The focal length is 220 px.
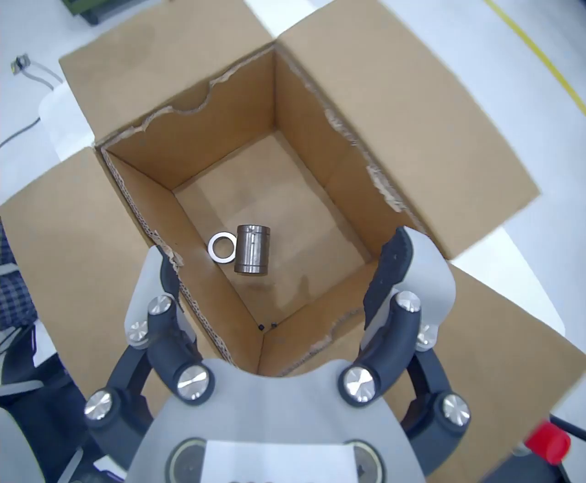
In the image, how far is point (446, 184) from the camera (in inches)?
8.01

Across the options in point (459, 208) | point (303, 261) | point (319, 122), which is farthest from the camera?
point (303, 261)

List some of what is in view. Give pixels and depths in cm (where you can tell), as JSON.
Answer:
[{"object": "flat metal ring", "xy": [221, 247]}, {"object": "short metal cylinder", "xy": [252, 249], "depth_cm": 30.6}]

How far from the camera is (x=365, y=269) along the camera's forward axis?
333 mm

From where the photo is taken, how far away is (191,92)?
23.5 centimetres

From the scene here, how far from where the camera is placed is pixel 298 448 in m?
0.04

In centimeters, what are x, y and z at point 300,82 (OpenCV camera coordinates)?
(1.9, -17.2, 24.0)

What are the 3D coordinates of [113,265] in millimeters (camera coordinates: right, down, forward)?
(-158, 29, 198)

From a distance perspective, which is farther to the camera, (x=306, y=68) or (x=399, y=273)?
(x=306, y=68)

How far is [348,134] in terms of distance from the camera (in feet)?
0.74

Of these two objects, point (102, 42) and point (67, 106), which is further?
point (67, 106)

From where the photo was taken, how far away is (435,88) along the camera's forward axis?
8.22 inches

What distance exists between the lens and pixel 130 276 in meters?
0.20

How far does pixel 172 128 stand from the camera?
0.26 meters

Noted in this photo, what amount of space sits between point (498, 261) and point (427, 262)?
1.447 ft

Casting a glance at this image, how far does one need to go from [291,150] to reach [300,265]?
199 mm

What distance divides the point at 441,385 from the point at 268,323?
30.5cm

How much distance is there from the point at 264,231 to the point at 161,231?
131mm
